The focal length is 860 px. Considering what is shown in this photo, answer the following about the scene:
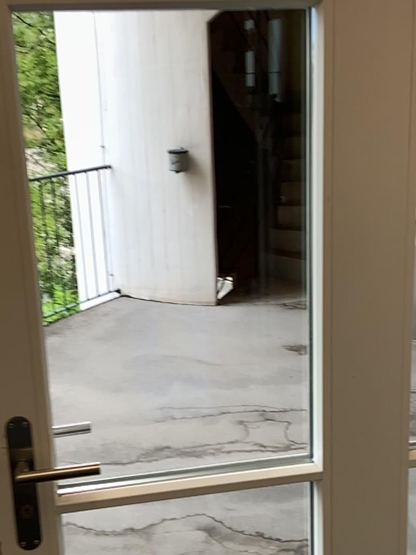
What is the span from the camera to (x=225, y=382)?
416cm

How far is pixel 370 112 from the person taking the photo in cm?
136

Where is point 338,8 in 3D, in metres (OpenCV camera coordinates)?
(0.20, -0.41, 1.32)

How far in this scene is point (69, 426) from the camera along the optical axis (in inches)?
159

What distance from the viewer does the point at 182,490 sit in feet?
4.55

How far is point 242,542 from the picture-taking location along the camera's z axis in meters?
3.03

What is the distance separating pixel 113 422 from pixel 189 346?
20.5 inches

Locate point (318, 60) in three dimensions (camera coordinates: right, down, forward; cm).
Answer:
(17, -33, 134)

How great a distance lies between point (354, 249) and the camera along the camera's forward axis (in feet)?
4.60

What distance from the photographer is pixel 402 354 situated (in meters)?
1.47

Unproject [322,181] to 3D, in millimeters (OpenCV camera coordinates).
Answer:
(184, -154, 1383)

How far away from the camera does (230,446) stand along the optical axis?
3916 millimetres

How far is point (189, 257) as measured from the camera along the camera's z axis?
4043 millimetres
